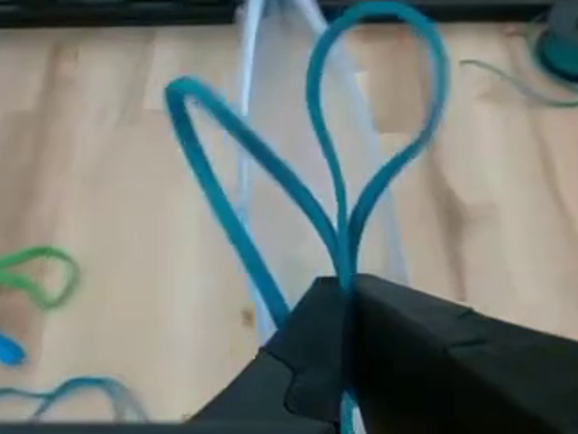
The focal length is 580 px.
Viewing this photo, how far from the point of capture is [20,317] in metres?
0.365

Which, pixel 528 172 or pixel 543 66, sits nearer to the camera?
pixel 528 172

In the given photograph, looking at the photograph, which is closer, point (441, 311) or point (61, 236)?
point (441, 311)

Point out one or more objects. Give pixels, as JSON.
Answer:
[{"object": "teal-blue rubber band", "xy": [338, 141]}]

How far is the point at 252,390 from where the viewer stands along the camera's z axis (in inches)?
2.59

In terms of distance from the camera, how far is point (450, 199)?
413 mm

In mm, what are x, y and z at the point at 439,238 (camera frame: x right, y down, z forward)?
(103, 14, 397)

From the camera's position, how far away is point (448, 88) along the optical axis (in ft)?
1.532

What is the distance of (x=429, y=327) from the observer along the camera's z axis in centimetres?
7.4

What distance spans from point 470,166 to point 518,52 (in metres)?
0.134

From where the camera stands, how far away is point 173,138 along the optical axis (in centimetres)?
43.9

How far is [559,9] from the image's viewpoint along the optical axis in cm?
47.4

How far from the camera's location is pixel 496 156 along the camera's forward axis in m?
0.433

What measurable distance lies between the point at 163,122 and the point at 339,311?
383 mm

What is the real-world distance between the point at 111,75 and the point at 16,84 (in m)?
0.076

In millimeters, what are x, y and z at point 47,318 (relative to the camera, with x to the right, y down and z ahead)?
(-152, 64, 365)

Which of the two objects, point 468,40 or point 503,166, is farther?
point 468,40

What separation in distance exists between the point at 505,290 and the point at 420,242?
0.206 ft
